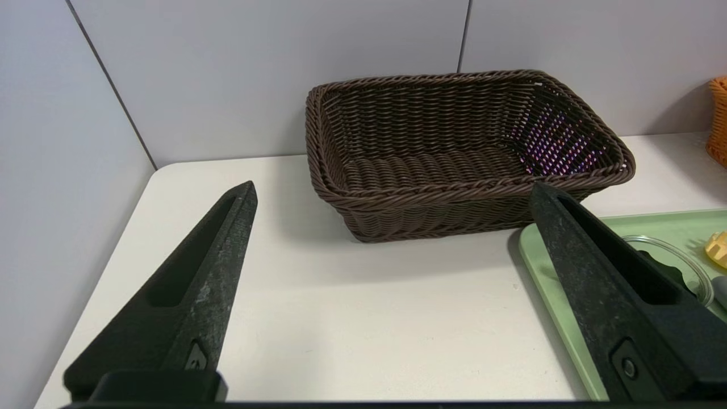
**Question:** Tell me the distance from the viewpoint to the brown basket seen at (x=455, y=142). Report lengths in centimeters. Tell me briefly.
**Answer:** The estimated depth of the brown basket seen at (x=455, y=142) from the camera is 48.5 centimeters.

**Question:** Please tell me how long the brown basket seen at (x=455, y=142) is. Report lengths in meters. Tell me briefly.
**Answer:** The longest side of the brown basket seen at (x=455, y=142) is approximately 0.300 meters.

